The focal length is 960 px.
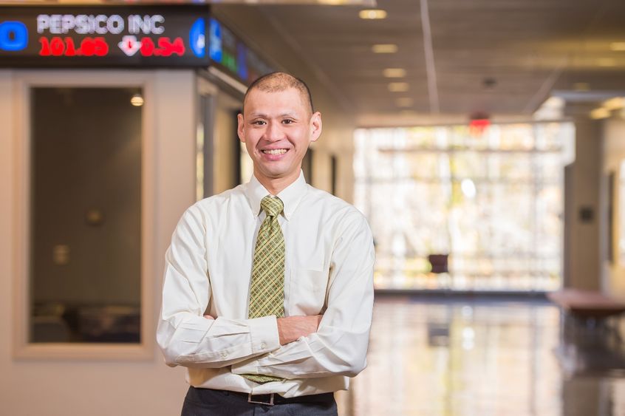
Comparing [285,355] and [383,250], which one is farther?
[383,250]

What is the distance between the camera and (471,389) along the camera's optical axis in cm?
811

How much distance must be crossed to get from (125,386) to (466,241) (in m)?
15.0

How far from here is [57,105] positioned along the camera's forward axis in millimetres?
6629

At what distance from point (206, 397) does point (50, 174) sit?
15.2ft

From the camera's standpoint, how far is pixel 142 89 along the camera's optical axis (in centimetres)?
616

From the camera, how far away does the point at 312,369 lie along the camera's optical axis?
235 cm

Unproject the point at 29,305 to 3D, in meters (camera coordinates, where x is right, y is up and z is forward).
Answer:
(-1.83, -0.63, 6.21)

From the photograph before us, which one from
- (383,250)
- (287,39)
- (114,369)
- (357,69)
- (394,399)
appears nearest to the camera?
(114,369)

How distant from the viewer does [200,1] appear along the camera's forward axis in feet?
19.1

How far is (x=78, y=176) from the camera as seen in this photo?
8.49 meters

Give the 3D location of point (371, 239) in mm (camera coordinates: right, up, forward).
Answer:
(154, -83, 2504)

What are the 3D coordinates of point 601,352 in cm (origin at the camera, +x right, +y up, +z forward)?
(331, -165, 1095)

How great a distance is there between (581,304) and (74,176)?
24.3ft

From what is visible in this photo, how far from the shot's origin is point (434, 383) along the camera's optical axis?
331 inches

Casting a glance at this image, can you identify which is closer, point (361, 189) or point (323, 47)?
point (323, 47)

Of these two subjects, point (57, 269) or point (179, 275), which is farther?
point (57, 269)

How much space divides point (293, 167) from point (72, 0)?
391cm

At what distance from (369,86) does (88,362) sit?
8.29 metres

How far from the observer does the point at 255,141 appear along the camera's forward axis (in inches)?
93.6

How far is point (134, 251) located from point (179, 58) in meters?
2.81

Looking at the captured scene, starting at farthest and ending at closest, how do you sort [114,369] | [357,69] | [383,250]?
1. [383,250]
2. [357,69]
3. [114,369]

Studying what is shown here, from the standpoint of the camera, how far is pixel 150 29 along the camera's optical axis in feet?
19.6
